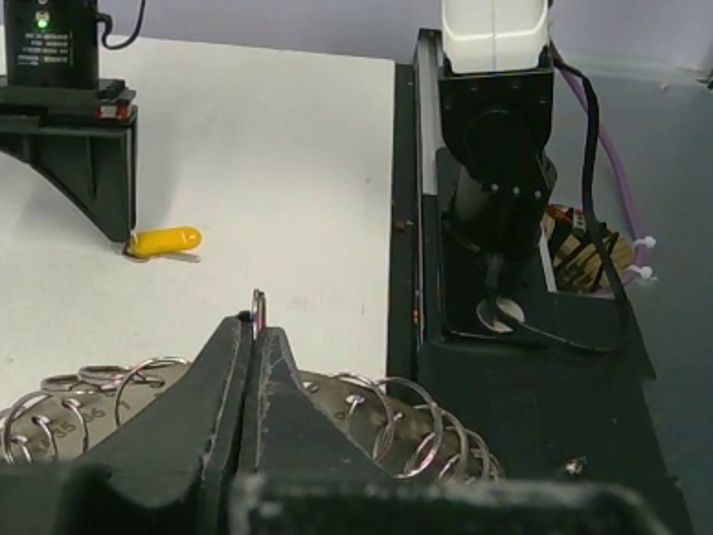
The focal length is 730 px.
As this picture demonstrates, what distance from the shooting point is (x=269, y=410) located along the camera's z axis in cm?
9.5

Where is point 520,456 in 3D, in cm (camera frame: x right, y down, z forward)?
(8.8, 10.2, 40.3)

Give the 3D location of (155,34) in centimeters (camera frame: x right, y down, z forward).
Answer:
(-21.3, -24.7, 74.2)

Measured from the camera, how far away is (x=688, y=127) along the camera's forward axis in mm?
667

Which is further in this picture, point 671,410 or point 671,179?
point 671,179

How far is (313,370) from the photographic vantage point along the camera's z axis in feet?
1.402

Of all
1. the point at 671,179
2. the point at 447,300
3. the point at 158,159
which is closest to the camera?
the point at 447,300

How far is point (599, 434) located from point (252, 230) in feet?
0.840

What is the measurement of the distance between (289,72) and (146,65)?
0.134 meters

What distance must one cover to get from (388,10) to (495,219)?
0.338m

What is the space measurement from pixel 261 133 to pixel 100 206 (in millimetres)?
182

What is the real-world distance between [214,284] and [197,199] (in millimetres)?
87

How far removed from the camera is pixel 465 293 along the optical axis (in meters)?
0.476

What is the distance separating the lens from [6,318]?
0.427 metres

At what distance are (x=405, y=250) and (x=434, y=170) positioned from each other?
0.321 feet

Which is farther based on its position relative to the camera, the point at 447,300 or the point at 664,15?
the point at 664,15

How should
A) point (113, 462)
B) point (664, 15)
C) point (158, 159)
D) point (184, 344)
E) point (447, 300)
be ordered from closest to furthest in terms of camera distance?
point (113, 462) → point (184, 344) → point (447, 300) → point (158, 159) → point (664, 15)

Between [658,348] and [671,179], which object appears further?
[671,179]

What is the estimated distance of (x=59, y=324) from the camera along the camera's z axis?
430 mm

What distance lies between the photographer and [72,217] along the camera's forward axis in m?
0.499

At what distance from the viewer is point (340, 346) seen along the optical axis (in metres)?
0.443

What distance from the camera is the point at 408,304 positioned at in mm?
479

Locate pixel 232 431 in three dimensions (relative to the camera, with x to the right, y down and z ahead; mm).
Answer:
(-16, 20, 90)
